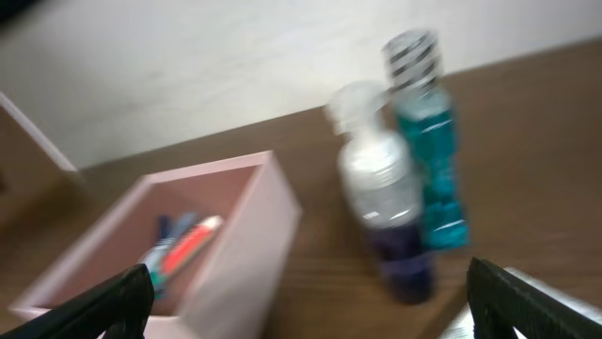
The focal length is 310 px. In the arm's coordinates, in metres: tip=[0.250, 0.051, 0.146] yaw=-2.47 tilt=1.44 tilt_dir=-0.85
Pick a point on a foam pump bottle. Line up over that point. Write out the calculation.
Foam pump bottle: at (381, 182)
Spot straight below the gripper: below the image
Gap right in the image ≈ 0.038 m
Gap up in the image ≈ 0.089 m
Image right, in the arm's axes = (cos(yaw), sin(yaw)) = (cos(-2.47), sin(-2.47)) = (-0.783, -0.622)
Image up, in the arm's axes = (-sin(yaw), cos(yaw)) = (0.622, -0.783)
Move = gap right × image right + gap up × image up = 0.038 × (-0.783, -0.622) + 0.089 × (0.622, -0.783) = (0.026, -0.093) m
Target = tip + move = (0.250, 0.051) + (0.026, -0.093) = (0.276, -0.042) m
Length of the move = √(0.026² + (-0.093)²) = 0.097 m
Lined up to begin with (within 0.02 m)? 0.097 ≥ 0.02, so no
